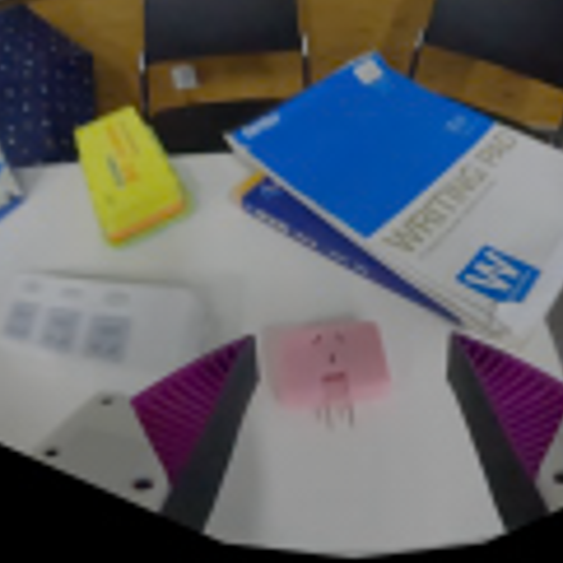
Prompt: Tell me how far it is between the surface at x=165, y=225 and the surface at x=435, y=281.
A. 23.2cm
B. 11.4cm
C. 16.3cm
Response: A

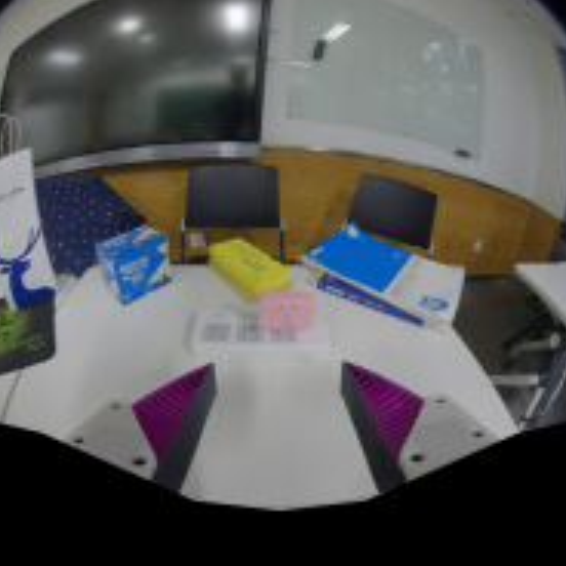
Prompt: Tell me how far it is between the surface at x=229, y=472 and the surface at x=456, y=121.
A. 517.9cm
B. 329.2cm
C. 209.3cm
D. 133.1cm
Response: C

